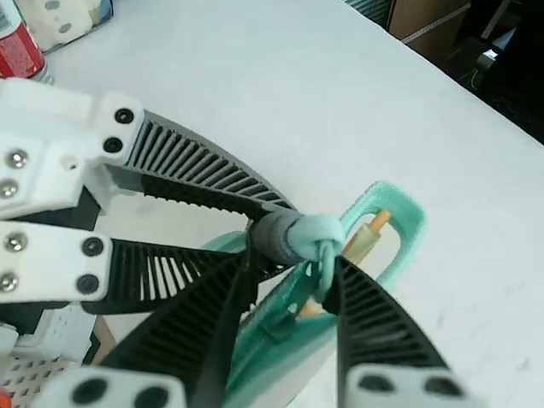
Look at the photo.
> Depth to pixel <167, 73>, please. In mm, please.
about 389 mm
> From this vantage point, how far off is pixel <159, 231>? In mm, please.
about 335 mm
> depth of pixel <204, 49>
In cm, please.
about 40.3 cm
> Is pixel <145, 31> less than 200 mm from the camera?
no
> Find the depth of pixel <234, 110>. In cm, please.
about 37.9 cm
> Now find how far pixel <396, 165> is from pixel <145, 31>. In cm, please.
about 29.1 cm
